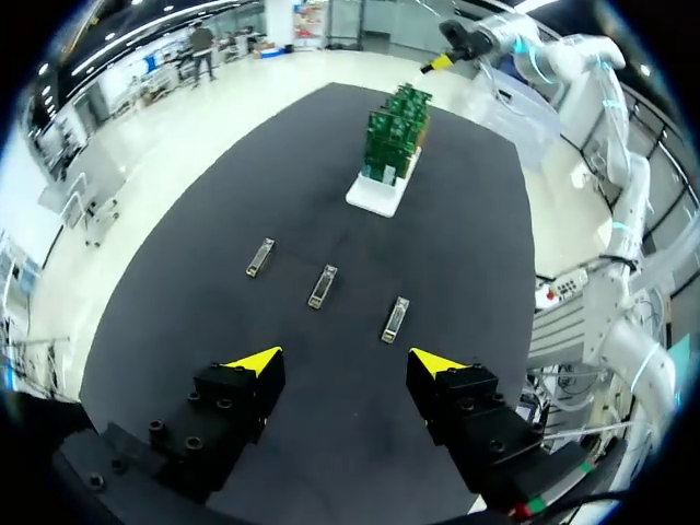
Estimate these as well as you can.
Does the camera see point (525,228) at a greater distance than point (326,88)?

No

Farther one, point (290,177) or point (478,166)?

point (478,166)

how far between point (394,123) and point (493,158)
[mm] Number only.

417

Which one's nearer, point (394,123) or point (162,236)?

point (394,123)

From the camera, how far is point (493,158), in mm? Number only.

481

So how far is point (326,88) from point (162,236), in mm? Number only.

690

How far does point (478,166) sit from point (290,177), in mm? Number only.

420

